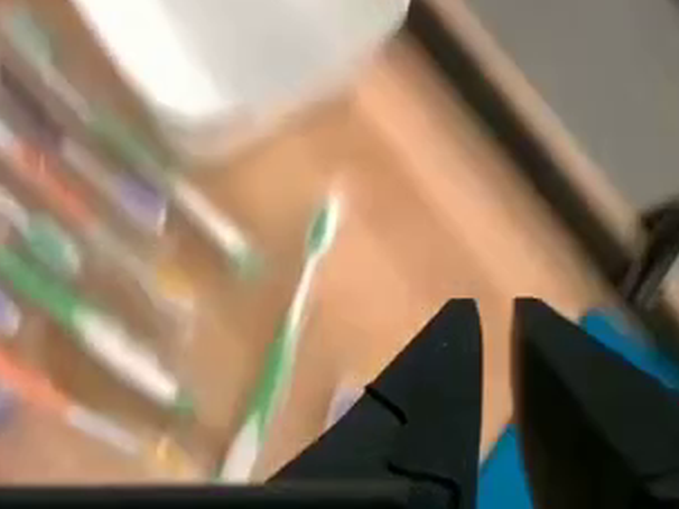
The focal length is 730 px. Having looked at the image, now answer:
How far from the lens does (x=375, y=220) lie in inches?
15.64

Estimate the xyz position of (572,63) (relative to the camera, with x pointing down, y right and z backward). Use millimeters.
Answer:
(-385, 471, -1412)

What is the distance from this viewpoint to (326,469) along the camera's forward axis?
0.204ft

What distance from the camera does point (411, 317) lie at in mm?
387

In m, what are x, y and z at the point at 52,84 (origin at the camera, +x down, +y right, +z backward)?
(-0.086, -0.143, -0.384)

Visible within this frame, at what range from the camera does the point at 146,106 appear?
386 mm

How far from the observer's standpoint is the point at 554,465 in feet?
0.276

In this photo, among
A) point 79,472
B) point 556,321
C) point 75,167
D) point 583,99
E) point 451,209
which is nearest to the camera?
point 556,321

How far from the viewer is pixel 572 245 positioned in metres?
0.410

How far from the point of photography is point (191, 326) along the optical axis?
367 mm

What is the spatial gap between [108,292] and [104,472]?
81mm

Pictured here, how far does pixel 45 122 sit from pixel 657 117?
4.318 feet

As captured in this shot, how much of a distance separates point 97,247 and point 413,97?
187 millimetres

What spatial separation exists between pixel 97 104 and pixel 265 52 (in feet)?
0.295

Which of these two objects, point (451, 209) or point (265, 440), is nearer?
point (265, 440)

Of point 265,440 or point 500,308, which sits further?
point 500,308

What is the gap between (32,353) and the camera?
35.6cm

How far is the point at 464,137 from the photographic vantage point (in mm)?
417

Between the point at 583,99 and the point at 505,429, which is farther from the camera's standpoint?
the point at 583,99

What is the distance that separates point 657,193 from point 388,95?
1119 millimetres

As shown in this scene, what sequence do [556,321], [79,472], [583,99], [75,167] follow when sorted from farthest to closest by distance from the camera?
[583,99]
[75,167]
[79,472]
[556,321]

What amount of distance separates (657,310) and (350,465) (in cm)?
37.3

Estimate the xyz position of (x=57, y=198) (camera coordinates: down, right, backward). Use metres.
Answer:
(-0.028, -0.134, -0.371)
